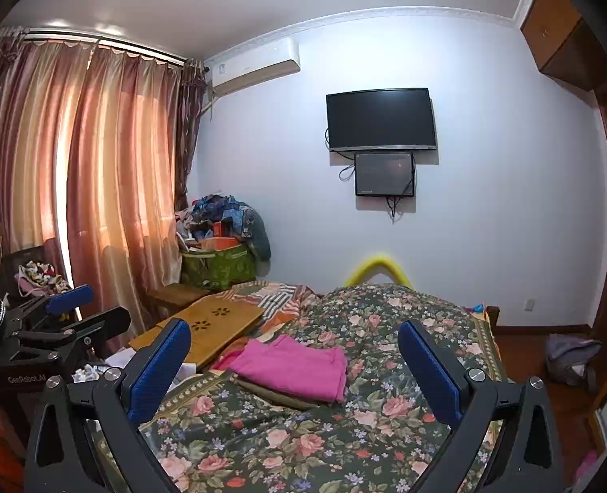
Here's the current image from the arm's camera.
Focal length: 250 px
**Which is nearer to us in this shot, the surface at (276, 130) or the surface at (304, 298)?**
The surface at (304, 298).

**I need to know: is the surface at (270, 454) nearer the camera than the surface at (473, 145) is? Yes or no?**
Yes.

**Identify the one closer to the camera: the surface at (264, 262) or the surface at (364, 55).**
The surface at (364, 55).

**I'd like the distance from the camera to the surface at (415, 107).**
132cm.

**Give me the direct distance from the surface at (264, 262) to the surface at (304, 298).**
92cm.

